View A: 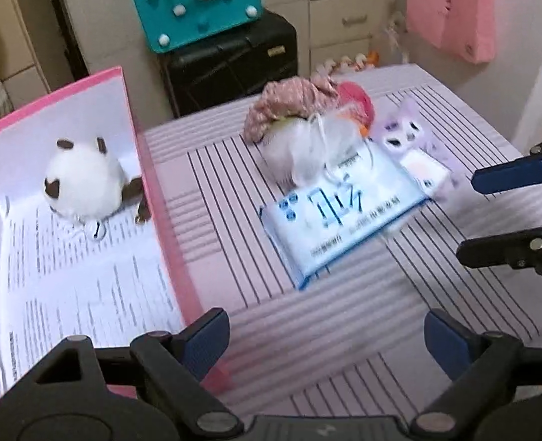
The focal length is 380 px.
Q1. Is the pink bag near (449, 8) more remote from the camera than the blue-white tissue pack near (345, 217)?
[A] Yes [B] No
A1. [A] Yes

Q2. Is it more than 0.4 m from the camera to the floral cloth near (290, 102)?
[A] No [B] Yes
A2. [A] No

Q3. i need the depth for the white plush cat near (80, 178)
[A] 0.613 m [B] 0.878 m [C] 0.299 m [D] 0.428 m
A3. [C] 0.299 m

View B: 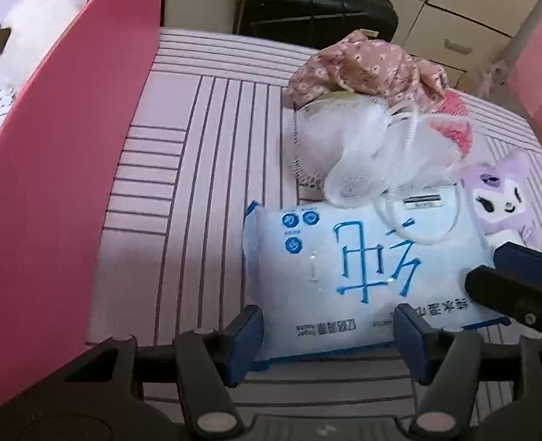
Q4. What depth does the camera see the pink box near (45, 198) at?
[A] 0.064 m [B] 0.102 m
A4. [B] 0.102 m

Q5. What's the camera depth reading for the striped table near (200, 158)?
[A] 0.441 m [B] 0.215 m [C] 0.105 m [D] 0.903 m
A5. [B] 0.215 m

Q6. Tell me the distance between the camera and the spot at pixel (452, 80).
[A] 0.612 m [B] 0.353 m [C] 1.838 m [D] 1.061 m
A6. [D] 1.061 m

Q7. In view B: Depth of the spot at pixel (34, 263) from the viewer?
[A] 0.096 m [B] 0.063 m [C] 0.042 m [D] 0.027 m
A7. [A] 0.096 m

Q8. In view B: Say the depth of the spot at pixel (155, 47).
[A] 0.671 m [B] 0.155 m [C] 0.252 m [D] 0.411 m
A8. [C] 0.252 m

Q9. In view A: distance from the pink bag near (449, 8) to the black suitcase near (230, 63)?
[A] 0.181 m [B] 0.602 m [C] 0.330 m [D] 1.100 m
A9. [B] 0.602 m

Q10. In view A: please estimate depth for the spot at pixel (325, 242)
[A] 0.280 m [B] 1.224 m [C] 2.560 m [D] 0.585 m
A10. [A] 0.280 m

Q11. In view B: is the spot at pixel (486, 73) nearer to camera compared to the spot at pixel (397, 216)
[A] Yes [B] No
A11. [B] No

